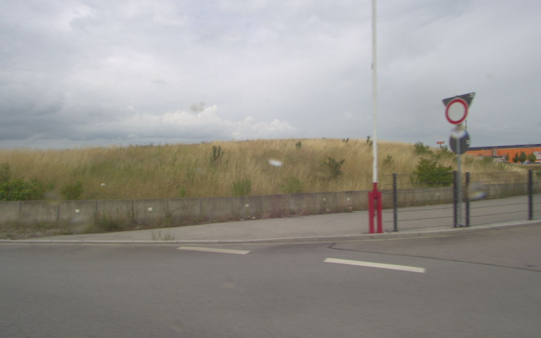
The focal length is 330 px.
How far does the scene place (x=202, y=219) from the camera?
1027cm

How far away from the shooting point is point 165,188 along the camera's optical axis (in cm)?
1312

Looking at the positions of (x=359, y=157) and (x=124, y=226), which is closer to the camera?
(x=124, y=226)

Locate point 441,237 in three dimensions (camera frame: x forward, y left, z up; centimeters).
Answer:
(729, -380, -146)

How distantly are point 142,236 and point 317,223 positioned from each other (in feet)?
15.0

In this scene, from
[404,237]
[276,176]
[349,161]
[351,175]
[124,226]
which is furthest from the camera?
[349,161]

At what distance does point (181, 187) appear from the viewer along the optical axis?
13.4 meters

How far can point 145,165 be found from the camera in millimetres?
15011

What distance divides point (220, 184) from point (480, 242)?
8.85 meters

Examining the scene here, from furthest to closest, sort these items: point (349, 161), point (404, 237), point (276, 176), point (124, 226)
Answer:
point (349, 161) → point (276, 176) → point (124, 226) → point (404, 237)

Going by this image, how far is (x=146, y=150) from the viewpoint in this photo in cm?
1987

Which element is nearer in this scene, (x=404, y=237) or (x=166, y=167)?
(x=404, y=237)

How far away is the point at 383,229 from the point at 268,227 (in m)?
2.89

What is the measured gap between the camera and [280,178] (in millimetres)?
15944

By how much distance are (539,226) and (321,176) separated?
29.7ft

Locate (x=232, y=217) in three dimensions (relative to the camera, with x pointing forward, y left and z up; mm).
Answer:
(10723, 1228, -1519)

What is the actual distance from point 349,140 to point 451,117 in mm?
26496

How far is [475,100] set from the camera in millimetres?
7427

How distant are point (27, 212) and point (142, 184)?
163 inches

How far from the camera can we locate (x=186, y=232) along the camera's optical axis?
323 inches

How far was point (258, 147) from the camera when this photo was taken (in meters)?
26.0

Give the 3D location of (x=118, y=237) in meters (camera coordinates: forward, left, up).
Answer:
(7.77, 3.52, -1.53)

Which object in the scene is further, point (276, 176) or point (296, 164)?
point (296, 164)
